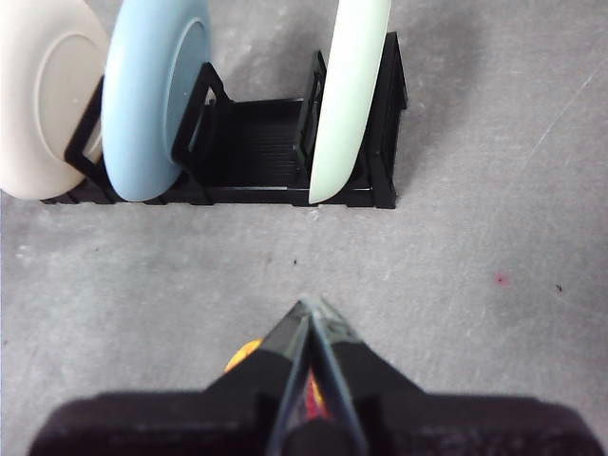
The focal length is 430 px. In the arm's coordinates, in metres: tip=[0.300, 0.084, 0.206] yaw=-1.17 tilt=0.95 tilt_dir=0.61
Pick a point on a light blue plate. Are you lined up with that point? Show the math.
Light blue plate: pixel (159, 47)
Going straight down, the gripper lands at: (385, 410)
Offset right in the image: about -0.113 m
Offset up in the image: about 0.202 m
Image right, in the arm's axes = (cos(yaw), sin(yaw)) = (cos(-1.17), sin(-1.17)) = (0.390, -0.921)
Image up, in the arm's axes = (-sin(yaw), cos(yaw)) = (0.921, 0.390)
Move = offset right * image right + offset up * image up = -0.113 * (0.390, -0.921) + 0.202 * (0.921, 0.390) = (0.142, 0.183) m
New position = tip + move = (0.300, 0.084) + (0.142, 0.183) = (0.442, 0.267) m
Distance to move = sqrt(0.142^2 + 0.183^2) = 0.232 m
Lined up (within 0.02 m)? 0.232 >= 0.02, so no
